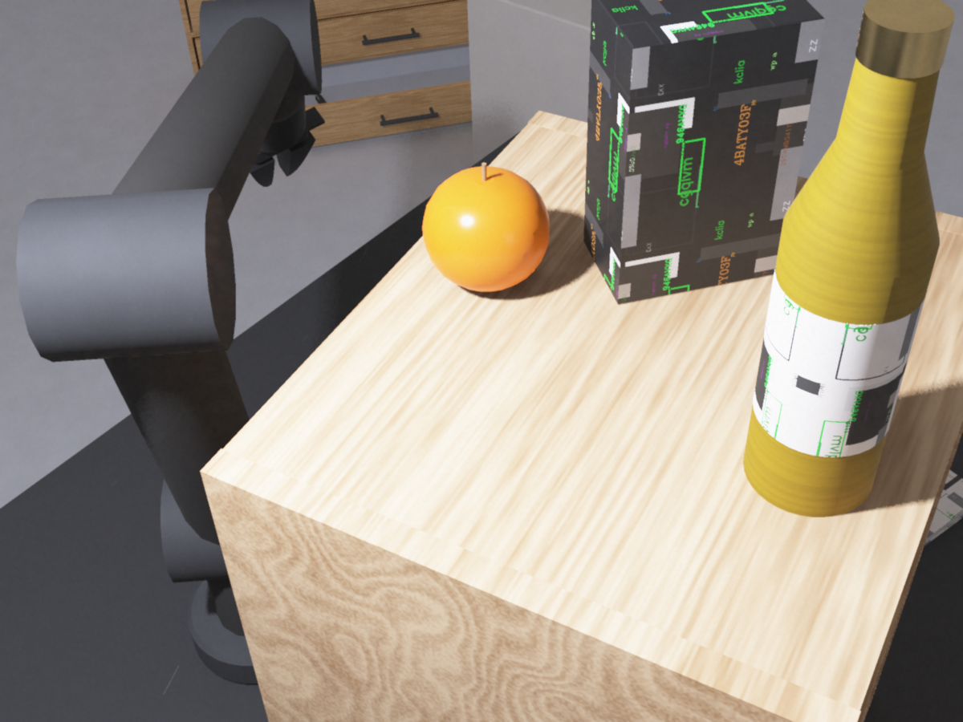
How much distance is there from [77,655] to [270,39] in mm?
570

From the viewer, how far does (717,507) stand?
0.560 m

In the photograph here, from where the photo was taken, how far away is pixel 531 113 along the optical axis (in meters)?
2.516

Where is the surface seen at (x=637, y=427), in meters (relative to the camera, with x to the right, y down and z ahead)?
(0.076, 0.033, 0.599)

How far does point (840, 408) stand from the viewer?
19.98 inches

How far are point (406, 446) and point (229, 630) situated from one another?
1.729 ft

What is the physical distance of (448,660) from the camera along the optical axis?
582 mm

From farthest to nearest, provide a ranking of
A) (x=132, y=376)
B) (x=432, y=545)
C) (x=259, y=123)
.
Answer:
1. (x=259, y=123)
2. (x=132, y=376)
3. (x=432, y=545)

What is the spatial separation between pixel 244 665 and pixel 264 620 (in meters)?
0.404

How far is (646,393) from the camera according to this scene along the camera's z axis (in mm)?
617

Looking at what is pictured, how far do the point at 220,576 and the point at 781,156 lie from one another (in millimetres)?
573

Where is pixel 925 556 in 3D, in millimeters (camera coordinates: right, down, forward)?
(410, 181, 1132)

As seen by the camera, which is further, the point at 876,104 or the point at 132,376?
the point at 132,376

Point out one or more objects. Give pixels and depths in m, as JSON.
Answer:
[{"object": "bottle", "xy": [851, 276], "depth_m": 0.462}]

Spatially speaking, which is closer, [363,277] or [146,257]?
[146,257]

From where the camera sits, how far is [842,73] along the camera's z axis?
2982 mm

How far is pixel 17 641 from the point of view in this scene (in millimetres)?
1093

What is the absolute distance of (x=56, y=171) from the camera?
9.077 ft
